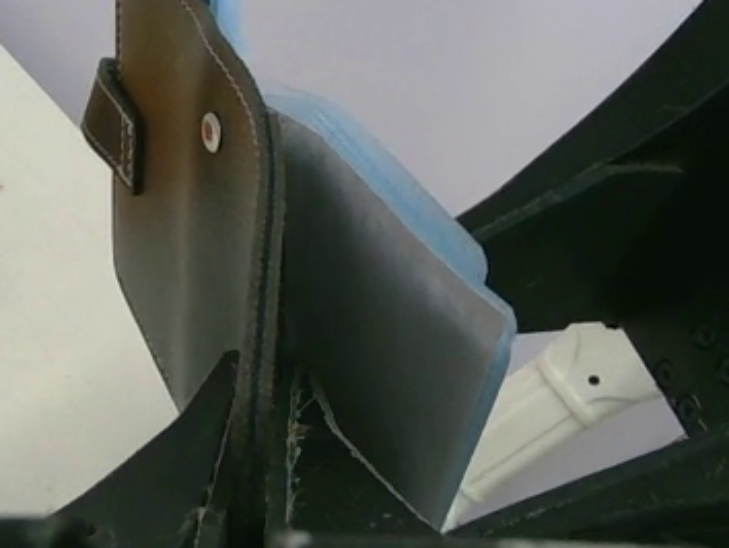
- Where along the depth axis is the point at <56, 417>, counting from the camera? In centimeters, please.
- Roughly 55.8cm from the viewpoint.
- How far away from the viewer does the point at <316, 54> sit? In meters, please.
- The depth is 0.811m.
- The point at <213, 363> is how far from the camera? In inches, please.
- 5.7in or so.
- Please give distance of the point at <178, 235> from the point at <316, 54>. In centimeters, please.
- My estimate is 69.4cm.
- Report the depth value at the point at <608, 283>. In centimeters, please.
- About 18.3cm.
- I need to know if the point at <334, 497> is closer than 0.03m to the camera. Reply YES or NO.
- NO
